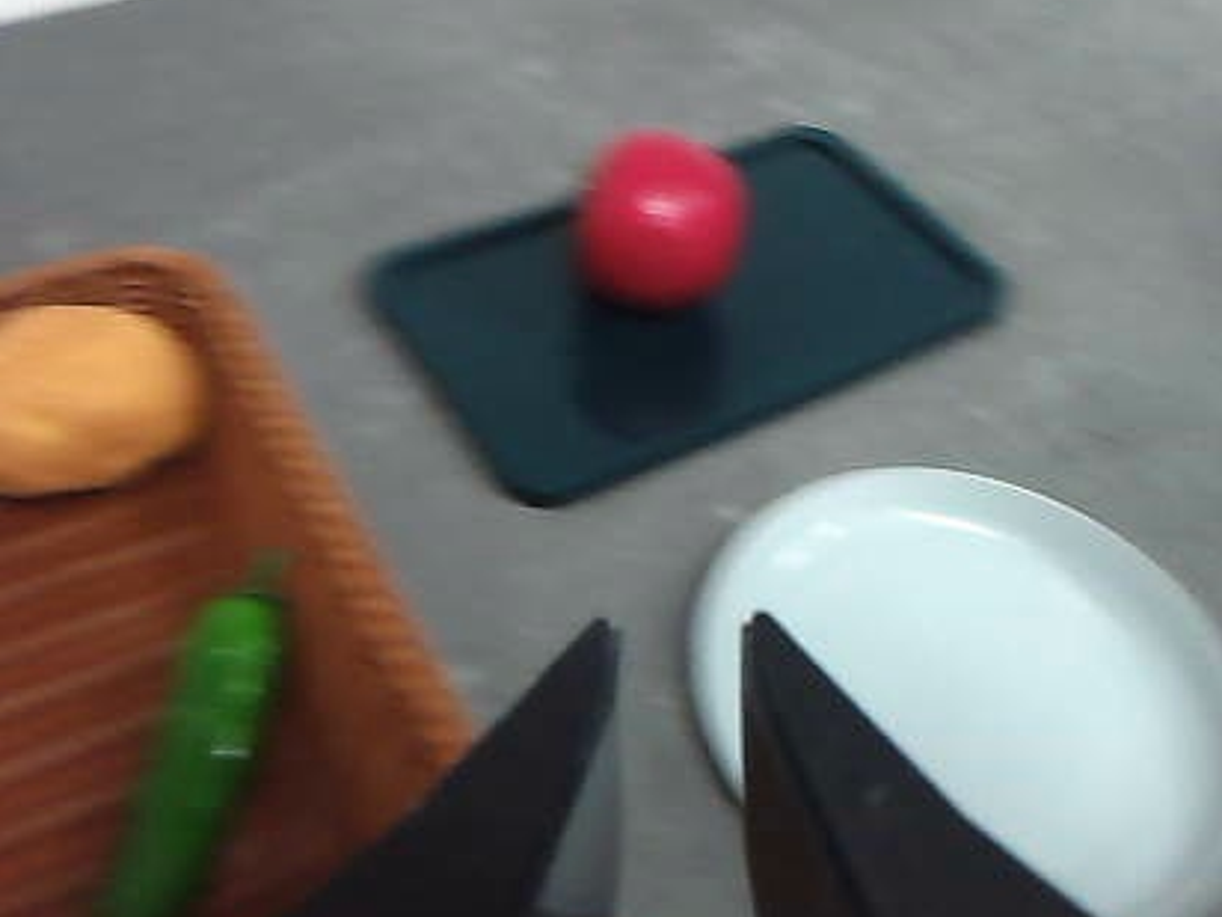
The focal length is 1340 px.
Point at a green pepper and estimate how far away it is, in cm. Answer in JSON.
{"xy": [197, 776], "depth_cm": 39.1}
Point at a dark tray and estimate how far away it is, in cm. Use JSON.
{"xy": [573, 390], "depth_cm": 56.7}
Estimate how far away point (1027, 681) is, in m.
0.478
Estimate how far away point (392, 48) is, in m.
0.756
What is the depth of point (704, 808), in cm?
43.7
